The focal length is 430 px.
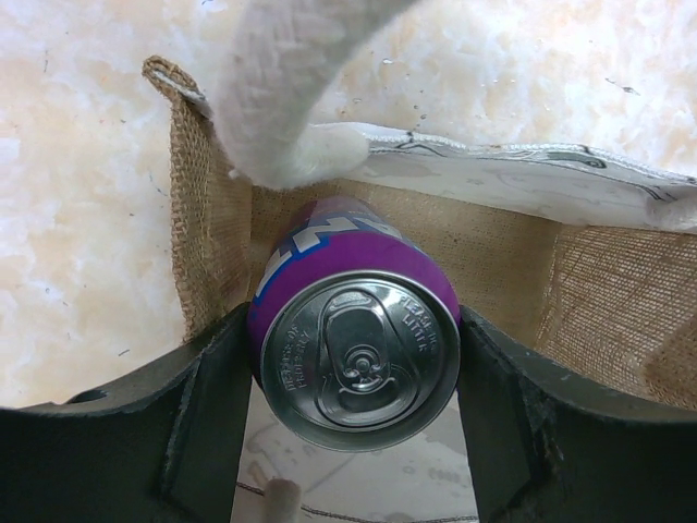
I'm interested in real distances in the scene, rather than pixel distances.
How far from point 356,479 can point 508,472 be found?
20.4cm

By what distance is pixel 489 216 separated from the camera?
0.277 meters

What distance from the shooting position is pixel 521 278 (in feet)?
0.935

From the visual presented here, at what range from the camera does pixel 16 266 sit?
24.4 cm

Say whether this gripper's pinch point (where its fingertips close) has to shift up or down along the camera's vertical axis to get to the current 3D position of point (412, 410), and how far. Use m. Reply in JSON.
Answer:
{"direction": "down", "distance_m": 0.023}

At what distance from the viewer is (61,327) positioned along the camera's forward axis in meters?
0.251

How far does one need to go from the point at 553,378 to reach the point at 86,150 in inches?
10.38

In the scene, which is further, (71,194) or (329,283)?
(71,194)

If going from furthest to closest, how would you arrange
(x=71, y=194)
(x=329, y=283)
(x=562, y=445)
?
(x=71, y=194) → (x=329, y=283) → (x=562, y=445)

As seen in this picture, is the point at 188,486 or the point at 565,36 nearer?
the point at 188,486

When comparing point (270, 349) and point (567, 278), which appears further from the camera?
point (567, 278)

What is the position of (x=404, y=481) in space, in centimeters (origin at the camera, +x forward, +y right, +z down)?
(27.0, 3.2, 14.0)

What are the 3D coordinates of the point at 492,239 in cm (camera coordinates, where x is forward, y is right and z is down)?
(27.9, 9.1, -1.5)

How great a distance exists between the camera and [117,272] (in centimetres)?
25.2

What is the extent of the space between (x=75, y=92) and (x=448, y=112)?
0.714 feet

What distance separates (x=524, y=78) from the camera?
0.269m

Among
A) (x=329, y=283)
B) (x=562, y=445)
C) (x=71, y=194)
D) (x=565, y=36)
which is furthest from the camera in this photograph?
(x=565, y=36)

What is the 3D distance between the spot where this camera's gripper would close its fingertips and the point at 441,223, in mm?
143

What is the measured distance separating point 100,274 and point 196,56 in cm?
13.9

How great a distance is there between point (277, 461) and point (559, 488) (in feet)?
0.729

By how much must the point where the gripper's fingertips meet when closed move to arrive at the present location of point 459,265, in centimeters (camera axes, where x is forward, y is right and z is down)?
(12.9, 6.8, -1.7)

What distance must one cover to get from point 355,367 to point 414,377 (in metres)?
0.017

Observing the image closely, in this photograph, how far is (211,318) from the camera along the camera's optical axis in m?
0.134

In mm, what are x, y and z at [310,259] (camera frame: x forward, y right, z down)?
(114, -12, -1)

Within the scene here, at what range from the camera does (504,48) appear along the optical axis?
265 mm

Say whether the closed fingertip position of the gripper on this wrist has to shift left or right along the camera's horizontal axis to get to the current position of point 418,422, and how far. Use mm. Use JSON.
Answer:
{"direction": "right", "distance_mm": 18}

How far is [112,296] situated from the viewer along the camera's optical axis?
25.3 cm
